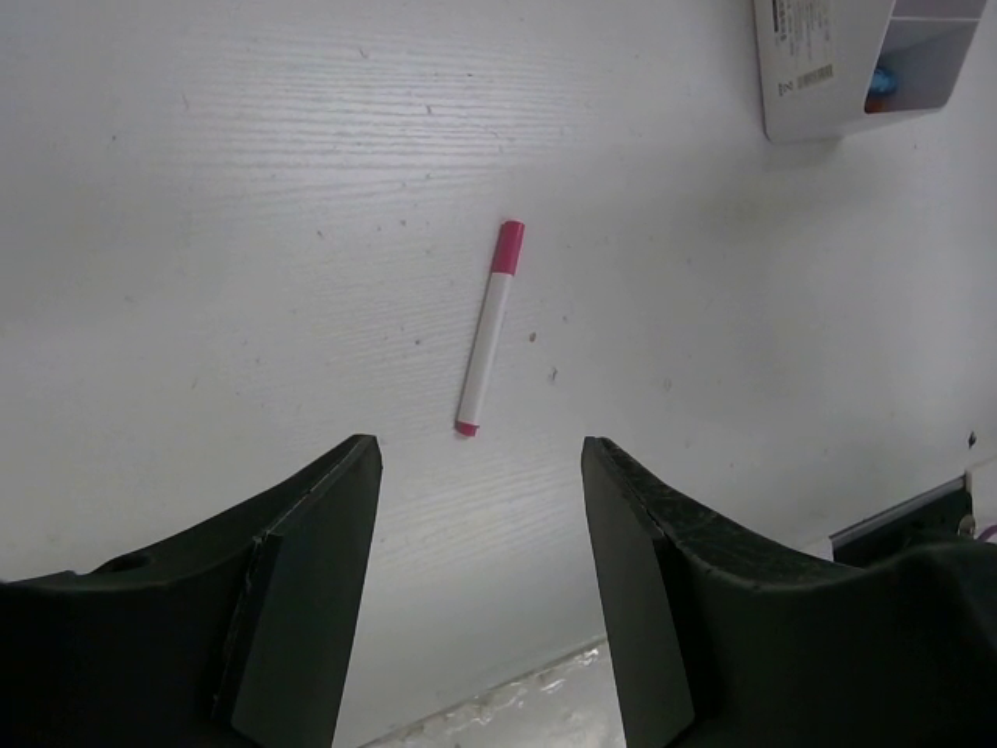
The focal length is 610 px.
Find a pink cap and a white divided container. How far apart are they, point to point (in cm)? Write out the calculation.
Pink cap: at (510, 237), depth ≈ 34.4 cm
White divided container: at (821, 47), depth ≈ 37.5 cm
Offset in the image plane ≈ 23.2 cm
Depth offset = 37.5 − 34.4 = 3.1 cm
Distance = √(offset in the image plane² + depth offset²) = √(23.2² + 3.1²) = 23.4 cm
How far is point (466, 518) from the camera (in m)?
0.35
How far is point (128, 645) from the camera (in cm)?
5.2
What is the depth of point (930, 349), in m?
0.54
